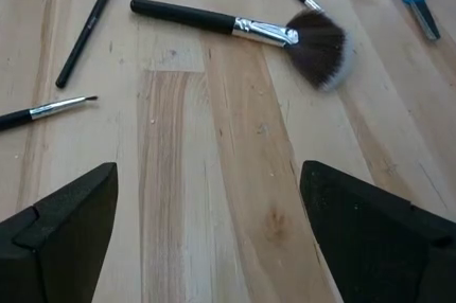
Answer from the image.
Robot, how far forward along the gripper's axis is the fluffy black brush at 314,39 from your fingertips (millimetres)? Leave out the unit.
135
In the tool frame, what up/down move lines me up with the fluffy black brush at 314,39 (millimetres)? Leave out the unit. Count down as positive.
-25
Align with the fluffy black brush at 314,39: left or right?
right
